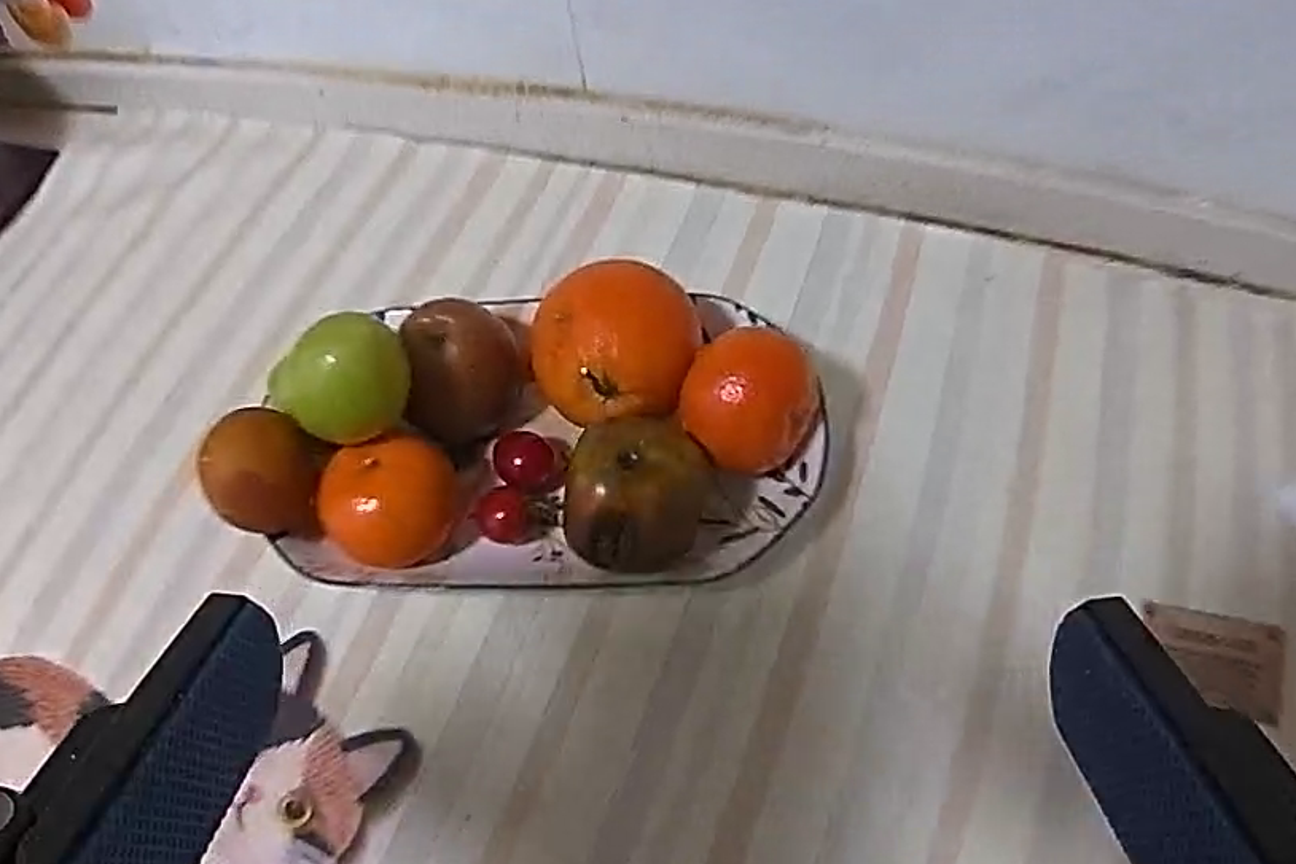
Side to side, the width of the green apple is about five centimetres.
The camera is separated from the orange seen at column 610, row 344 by forty-one centimetres.
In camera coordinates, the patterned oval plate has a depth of forty-two centimetres.
